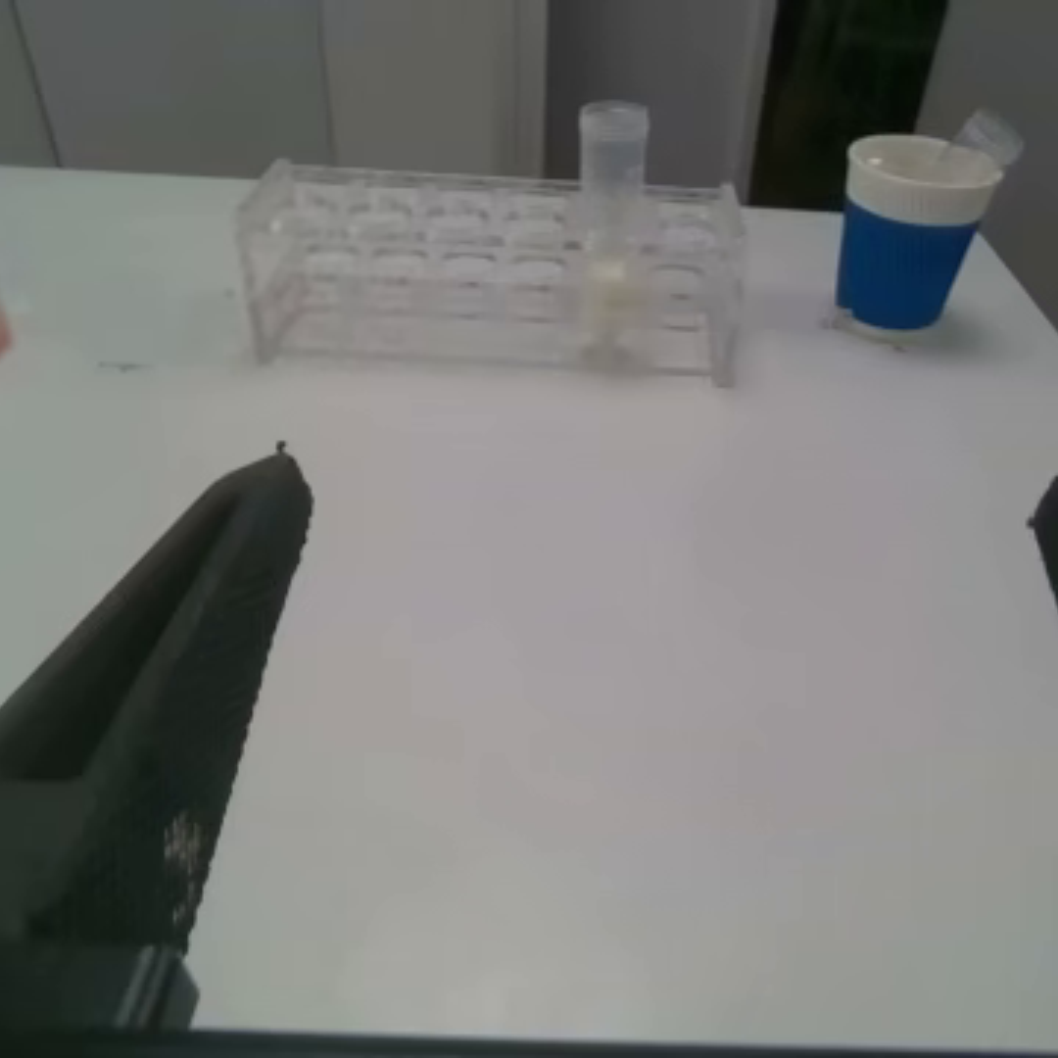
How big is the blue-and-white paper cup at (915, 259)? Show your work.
Actual size ~ 10.0 cm
Edges: (909, 330), (927, 140)
Size in pixels = sqrt((927 - 909)**2 + (330 - 140)**2) = 191 px
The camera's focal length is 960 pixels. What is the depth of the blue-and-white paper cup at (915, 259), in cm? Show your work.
Distance from the camera = focal length * actual size / size in pixels = 960 * 10.0 / 191 = 50.3 cm
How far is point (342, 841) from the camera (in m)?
0.278
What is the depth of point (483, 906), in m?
0.265
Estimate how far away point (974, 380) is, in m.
0.493
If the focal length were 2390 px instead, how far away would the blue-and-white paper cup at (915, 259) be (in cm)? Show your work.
Distance from the camera = focal length * actual size / size in pixels = 2390 * 10.0 / 191 = 125.1 cm
